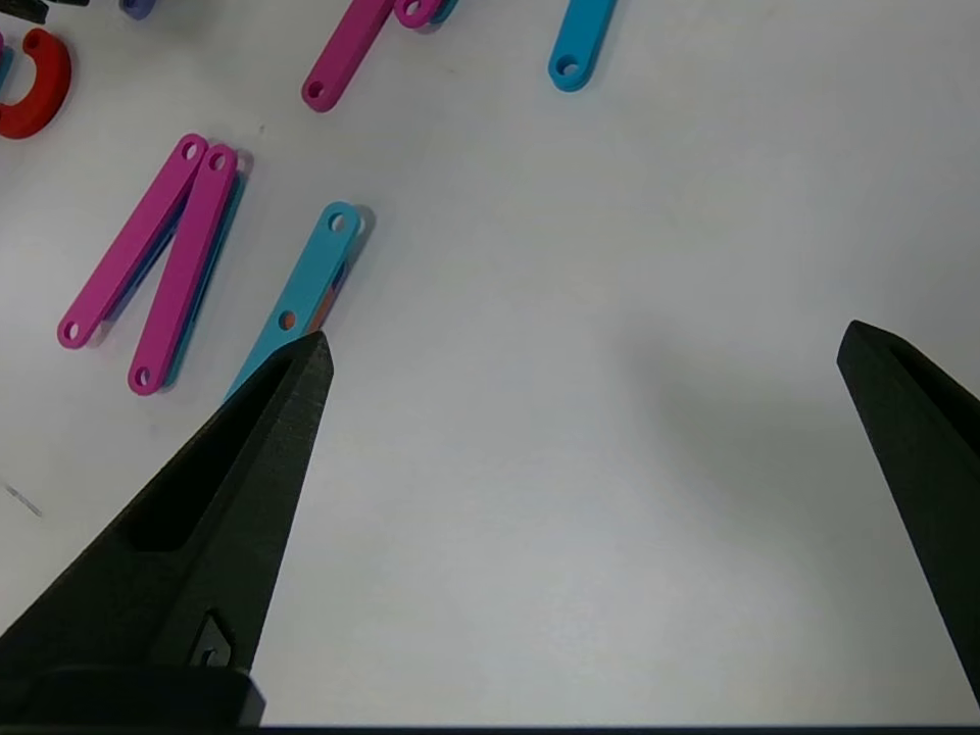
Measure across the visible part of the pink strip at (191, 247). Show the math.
True span ≈ 12.8 cm
Edge pixels: (142, 394), (225, 146)
Span in pixels = √((225 - 142)² + (394 - 146)²) = 262 px
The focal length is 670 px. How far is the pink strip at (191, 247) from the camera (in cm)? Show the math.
Distance = focal length × true span / span in pixels = 670 × 12.8 / 262 = 32.7 cm
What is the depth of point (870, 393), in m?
0.112
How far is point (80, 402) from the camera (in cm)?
34.6
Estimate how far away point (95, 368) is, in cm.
34.7
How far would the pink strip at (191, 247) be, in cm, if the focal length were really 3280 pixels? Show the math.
Distance = focal length × true span / span in pixels = 3280 × 12.8 / 262 = 160.2 cm
